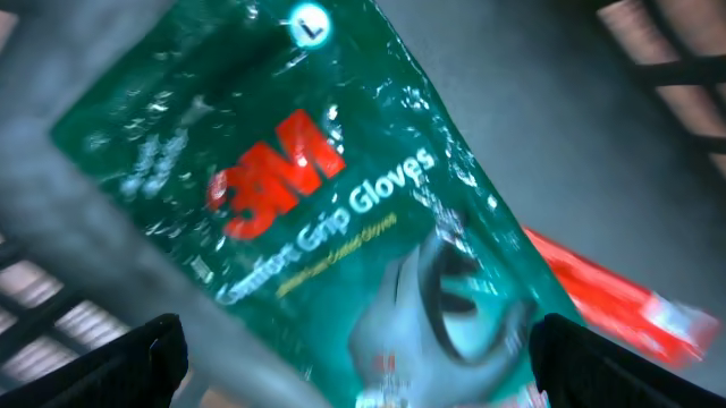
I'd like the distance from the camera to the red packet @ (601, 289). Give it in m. Maybe 0.178 m.
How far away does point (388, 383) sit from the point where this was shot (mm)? Approximately 191 mm.
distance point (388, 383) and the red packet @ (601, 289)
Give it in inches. Just about 4.6 in.
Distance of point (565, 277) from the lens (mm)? About 177 mm from the camera.
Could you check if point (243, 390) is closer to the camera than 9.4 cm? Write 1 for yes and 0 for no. 0
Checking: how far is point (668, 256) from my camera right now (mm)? 172 mm.
